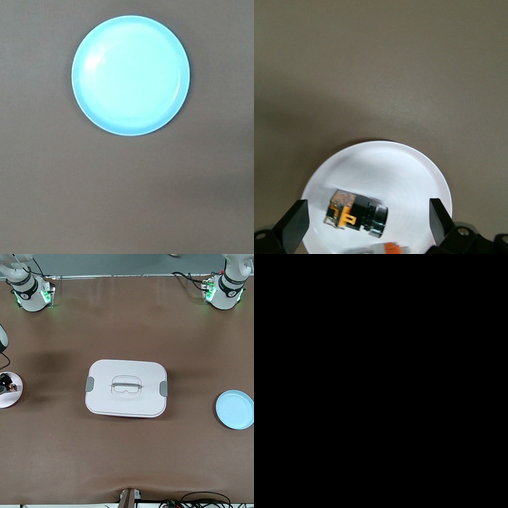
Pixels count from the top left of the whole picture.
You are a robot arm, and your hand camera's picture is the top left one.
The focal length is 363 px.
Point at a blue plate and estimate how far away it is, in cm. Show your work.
Location: (130, 75)
Edges: (130, 16), (130, 136)
Span in pixels = 136 − 16 = 120 px
True span ≈ 18.5 cm
Depth = focal length × true span ÷ span in pixels = 363 × 18.5 ÷ 120 = 56.0 cm
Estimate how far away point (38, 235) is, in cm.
64.0
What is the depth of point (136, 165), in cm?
61.1
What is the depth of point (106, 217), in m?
0.629
